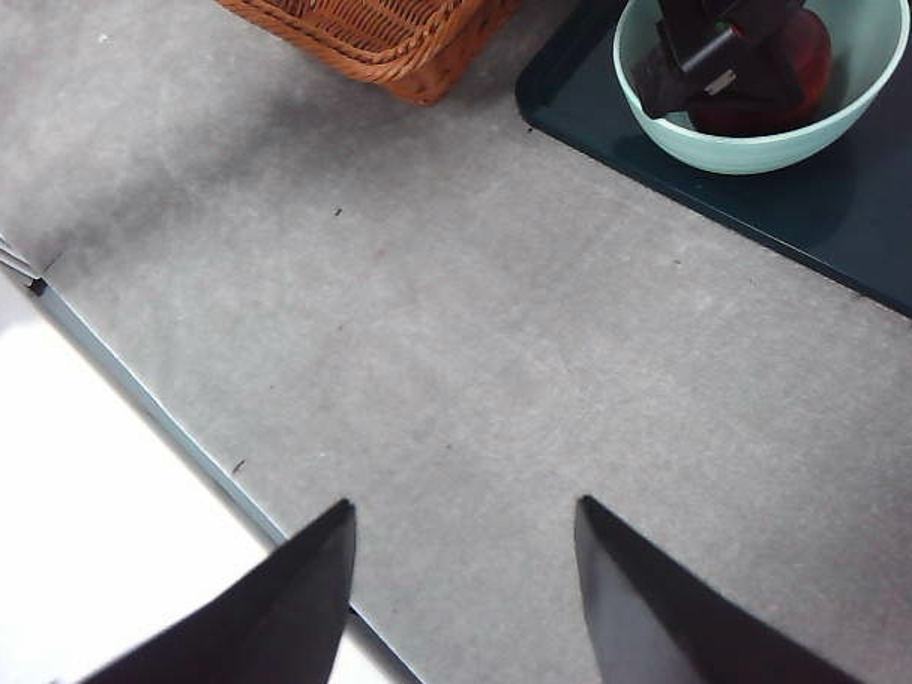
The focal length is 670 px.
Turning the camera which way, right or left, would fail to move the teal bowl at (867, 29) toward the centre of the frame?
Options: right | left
left
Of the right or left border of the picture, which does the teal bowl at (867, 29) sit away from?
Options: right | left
left
